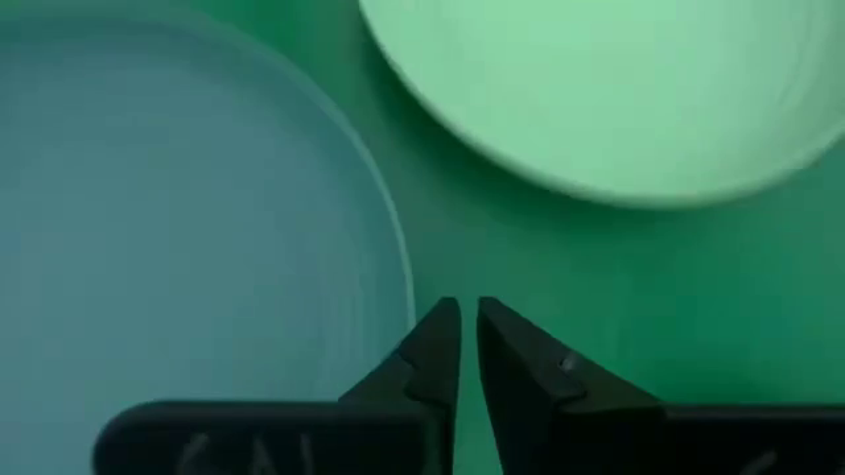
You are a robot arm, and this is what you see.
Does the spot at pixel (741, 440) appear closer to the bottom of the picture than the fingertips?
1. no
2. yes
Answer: 2
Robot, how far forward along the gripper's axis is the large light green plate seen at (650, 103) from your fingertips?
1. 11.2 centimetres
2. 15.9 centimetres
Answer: 1
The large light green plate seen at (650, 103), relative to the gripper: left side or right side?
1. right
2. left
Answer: 1
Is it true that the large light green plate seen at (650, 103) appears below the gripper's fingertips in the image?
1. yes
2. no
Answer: 2
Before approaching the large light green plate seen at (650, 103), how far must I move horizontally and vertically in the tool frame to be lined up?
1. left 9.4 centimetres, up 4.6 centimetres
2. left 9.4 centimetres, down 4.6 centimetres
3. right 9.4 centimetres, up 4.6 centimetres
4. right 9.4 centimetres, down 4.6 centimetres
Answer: 3
